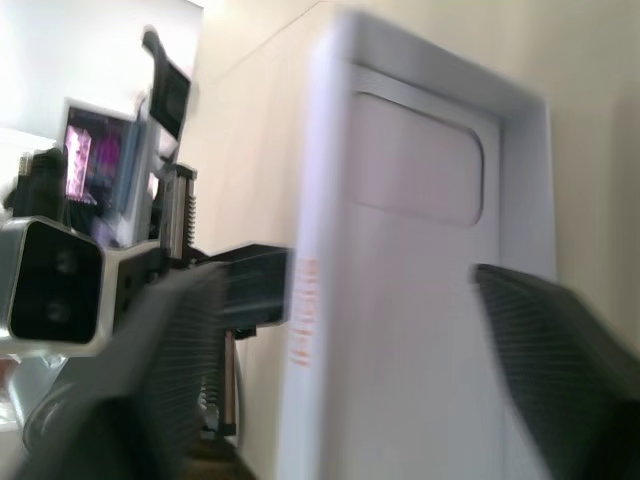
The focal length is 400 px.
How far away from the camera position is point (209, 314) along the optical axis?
8.7cm

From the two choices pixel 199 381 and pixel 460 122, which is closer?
pixel 199 381

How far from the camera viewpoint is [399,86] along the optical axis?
5.34 inches

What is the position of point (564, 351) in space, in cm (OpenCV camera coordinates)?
(4.3, 1.9, 6.7)

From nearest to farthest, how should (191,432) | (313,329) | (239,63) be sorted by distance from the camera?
(191,432), (313,329), (239,63)

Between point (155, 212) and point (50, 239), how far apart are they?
52mm

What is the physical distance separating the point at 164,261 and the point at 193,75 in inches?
29.43

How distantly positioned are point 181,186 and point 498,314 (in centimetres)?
15.1

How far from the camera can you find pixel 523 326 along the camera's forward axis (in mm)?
78

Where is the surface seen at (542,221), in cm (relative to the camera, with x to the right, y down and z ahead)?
(7.8, -0.6, 13.5)

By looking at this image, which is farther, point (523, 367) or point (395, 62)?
point (395, 62)

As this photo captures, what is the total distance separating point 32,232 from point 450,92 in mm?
158

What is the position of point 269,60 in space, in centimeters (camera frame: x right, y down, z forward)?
(-4.6, -18.4, 40.3)

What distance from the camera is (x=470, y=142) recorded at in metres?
0.147

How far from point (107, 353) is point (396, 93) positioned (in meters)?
0.117

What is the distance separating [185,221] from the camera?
0.185 metres

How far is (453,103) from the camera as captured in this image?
14.5 centimetres

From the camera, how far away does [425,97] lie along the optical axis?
14.0 cm

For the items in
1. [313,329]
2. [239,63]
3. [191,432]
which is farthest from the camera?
[239,63]

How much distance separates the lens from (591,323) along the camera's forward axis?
2.68 inches

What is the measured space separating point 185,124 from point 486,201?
823mm

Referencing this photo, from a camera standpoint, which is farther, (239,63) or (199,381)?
(239,63)

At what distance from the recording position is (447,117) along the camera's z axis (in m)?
0.143
